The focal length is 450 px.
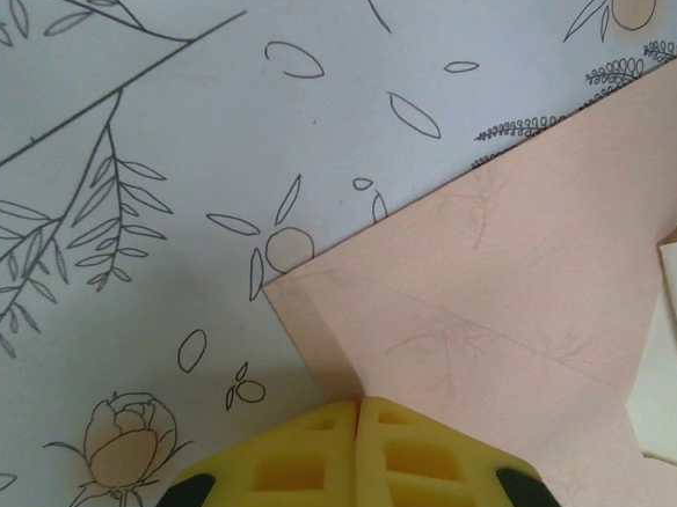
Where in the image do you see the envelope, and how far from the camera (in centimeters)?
(481, 279), 9.5 centimeters

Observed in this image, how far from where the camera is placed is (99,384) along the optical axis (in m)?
0.080

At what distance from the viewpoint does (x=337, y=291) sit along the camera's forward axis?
8.8cm

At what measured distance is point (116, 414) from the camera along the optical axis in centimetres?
8.2

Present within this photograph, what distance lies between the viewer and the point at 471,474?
62 mm

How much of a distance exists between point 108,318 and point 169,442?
0.027 m

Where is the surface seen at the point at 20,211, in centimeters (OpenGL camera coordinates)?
(-5.1, 0.7, -7.3)

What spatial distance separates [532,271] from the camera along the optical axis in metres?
0.098

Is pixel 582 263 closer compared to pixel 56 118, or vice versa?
pixel 56 118

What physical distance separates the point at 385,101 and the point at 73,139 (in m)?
0.054

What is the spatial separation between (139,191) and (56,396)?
0.128 ft

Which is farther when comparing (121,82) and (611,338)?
(611,338)

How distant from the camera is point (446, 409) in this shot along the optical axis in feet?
0.324

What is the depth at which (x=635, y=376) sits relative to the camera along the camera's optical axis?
0.111 metres

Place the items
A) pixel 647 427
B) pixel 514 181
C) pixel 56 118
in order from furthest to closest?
pixel 647 427 > pixel 514 181 > pixel 56 118

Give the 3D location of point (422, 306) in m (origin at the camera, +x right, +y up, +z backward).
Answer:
(0.017, -0.011, -0.093)

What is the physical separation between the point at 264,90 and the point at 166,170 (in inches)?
0.86

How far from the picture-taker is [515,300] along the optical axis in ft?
0.322
